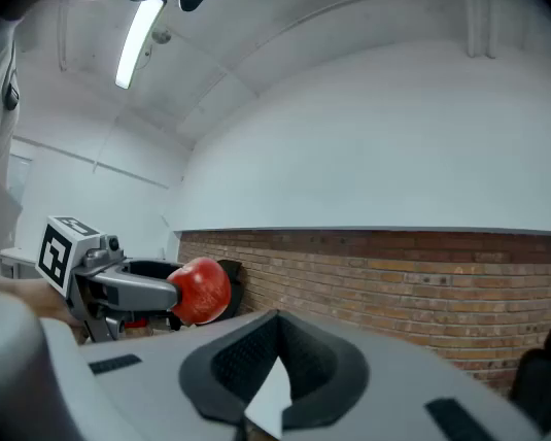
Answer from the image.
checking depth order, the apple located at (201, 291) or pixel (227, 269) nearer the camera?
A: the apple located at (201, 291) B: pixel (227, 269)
A
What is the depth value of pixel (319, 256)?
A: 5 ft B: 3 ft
B
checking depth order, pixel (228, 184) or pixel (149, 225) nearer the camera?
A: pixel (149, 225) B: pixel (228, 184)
B
